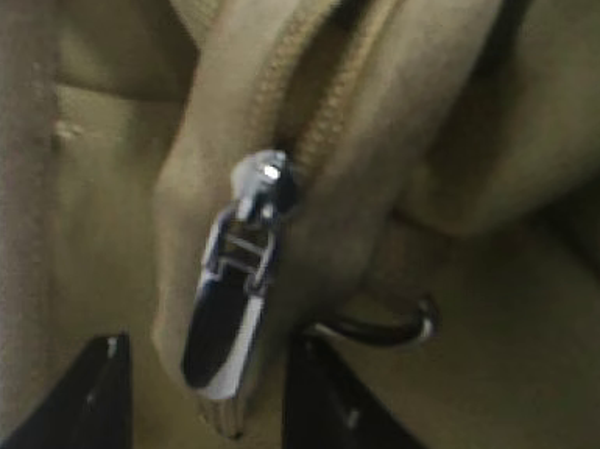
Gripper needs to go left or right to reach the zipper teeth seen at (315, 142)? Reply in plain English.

In this image, the zipper teeth seen at (315, 142) sits on the gripper's right.

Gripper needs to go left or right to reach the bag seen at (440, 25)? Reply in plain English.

In this image, the bag seen at (440, 25) sits on the gripper's right.

